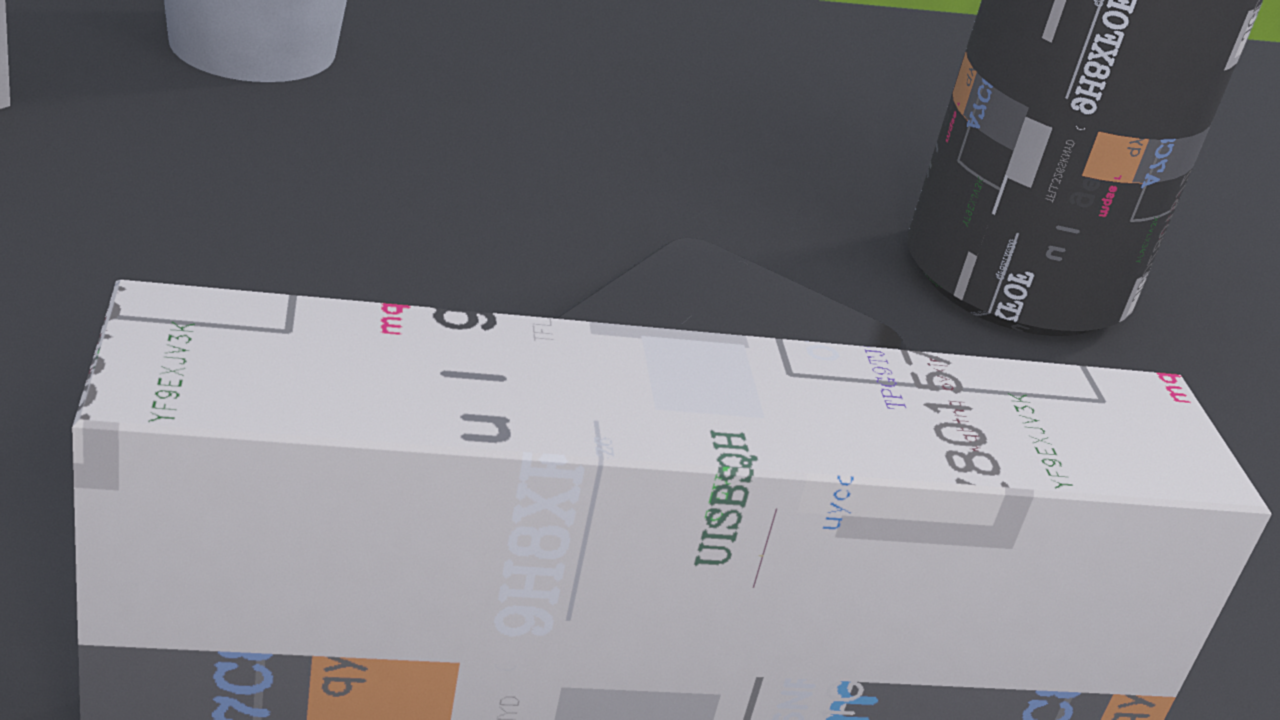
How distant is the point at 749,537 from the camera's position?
242 mm

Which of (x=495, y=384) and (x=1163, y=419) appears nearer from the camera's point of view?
(x=495, y=384)

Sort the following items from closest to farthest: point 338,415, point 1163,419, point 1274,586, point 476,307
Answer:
point 338,415 < point 1163,419 < point 1274,586 < point 476,307

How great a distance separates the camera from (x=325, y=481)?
8.94 inches

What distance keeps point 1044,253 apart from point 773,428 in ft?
0.734

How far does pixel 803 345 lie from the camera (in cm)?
26.6

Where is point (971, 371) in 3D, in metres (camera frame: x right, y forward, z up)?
(0.056, 0.269, -0.002)

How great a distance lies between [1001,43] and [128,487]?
28.7 centimetres

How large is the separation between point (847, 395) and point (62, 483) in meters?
0.179

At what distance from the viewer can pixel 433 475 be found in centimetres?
22.9

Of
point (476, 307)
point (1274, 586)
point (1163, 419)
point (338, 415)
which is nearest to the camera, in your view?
point (338, 415)

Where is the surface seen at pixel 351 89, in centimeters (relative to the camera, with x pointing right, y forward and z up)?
(-9.4, 51.7, 8.8)

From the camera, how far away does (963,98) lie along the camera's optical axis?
1.474ft

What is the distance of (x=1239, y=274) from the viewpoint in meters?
0.522

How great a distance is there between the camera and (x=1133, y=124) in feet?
1.382

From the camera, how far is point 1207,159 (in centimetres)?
59.6

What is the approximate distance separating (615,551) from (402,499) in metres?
0.034

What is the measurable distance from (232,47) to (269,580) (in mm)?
304

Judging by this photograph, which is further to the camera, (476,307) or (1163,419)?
(476,307)

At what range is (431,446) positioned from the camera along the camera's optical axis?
0.226 m

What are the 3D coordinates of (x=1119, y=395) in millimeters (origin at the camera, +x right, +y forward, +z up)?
(82, 271, -6)

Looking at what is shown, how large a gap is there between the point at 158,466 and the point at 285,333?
0.031 meters
